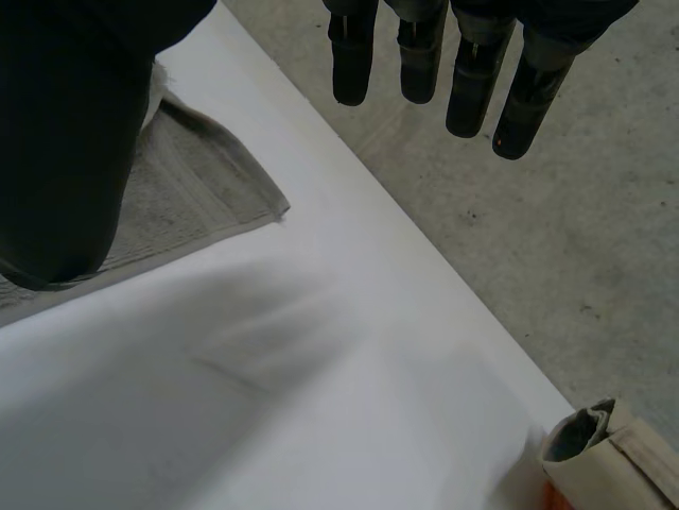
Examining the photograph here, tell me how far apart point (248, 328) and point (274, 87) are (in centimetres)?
49.5

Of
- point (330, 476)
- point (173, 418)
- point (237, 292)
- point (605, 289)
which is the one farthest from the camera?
point (605, 289)

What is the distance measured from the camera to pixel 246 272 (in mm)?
282

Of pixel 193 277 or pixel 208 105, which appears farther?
pixel 208 105

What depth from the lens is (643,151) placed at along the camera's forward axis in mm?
534

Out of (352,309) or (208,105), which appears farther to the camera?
(208,105)

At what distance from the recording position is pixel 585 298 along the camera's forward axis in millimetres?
584

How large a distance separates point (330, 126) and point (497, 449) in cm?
55.6

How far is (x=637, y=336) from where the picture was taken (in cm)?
56.0

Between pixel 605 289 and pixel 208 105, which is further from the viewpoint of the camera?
pixel 605 289

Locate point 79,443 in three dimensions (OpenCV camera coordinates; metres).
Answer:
(-0.093, 0.069, 0.150)

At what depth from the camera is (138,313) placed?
0.665 ft

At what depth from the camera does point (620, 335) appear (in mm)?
569

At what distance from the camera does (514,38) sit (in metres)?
0.585

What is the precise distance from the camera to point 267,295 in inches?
11.07

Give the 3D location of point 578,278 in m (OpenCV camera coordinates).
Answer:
(0.342, 0.038, 0.585)

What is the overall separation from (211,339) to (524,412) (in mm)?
376

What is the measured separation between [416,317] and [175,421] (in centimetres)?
28.6

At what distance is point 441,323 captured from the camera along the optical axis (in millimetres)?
459

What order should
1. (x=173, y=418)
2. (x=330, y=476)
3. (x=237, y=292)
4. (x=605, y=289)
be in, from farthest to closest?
1. (x=605, y=289)
2. (x=237, y=292)
3. (x=330, y=476)
4. (x=173, y=418)

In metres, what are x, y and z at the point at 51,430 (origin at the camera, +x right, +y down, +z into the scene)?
(-0.101, 0.063, 0.146)

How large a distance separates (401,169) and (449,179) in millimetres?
79

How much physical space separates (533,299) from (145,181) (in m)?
0.551
